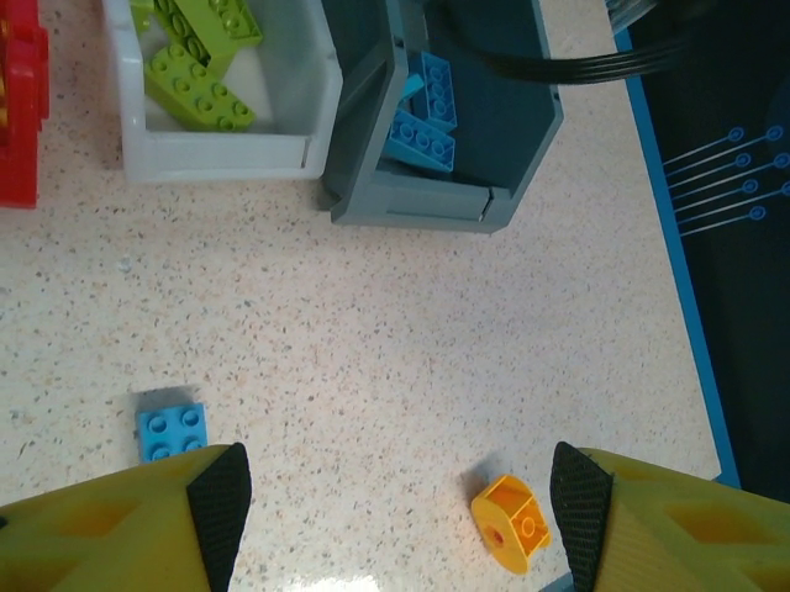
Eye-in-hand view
1. Looking at the picture, what's the actual width of the orange lego seen at (512, 524)?
1) 20.2 centimeters 2) 10.0 centimeters 3) 5.0 centimeters 4) 40.7 centimeters
3
2. I need to know which of the white bin seen at (222, 154) and the orange lego seen at (512, 524) is farther from the camera.
1) the orange lego 2) the white bin
1
3. What's the distance from my viewpoint to the grey bin seen at (420, 197)?
1) 17.6 centimeters 2) 33.2 centimeters
2
